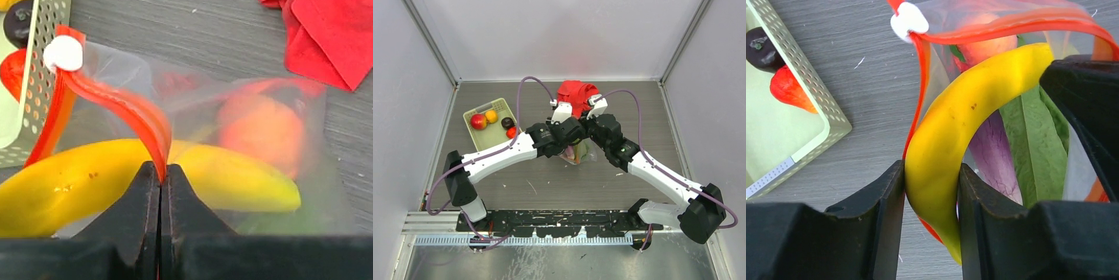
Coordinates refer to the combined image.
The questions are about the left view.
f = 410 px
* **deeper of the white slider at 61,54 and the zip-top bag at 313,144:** The zip-top bag
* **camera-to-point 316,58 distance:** 38.8 centimetres
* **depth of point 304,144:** 36.5 centimetres
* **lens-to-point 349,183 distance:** 35.7 centimetres
